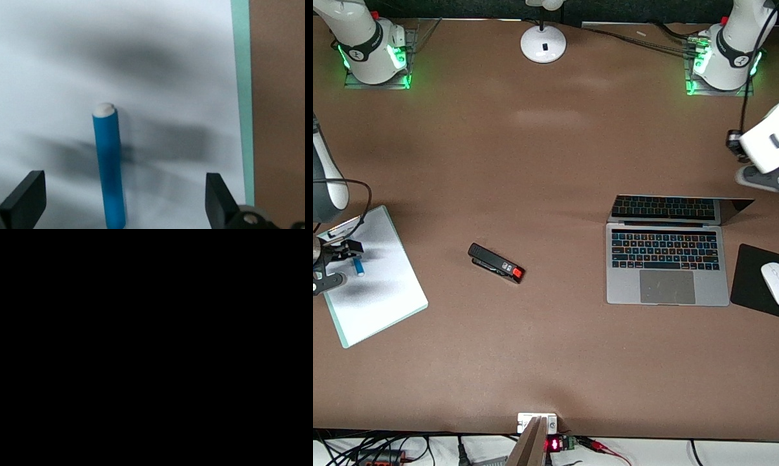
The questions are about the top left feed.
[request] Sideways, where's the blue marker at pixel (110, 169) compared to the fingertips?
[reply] 1.5 cm to the left
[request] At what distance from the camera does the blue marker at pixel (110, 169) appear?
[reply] approximately 19.5 cm
